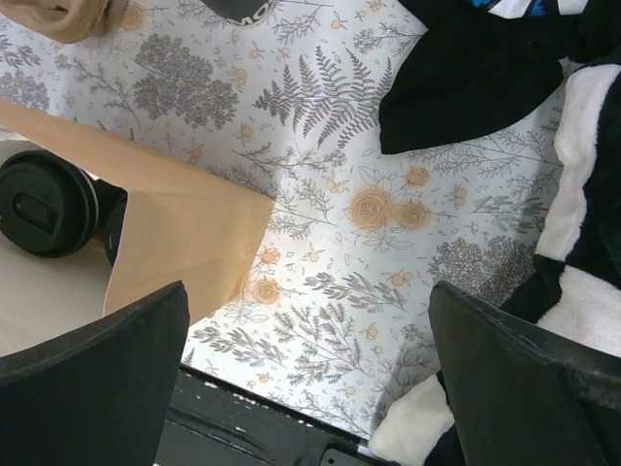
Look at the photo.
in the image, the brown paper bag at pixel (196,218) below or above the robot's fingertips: above
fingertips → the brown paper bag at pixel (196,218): 5 in
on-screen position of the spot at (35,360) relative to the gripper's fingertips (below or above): below
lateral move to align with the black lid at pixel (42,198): 8 in left
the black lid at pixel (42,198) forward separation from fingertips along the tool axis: 6 in
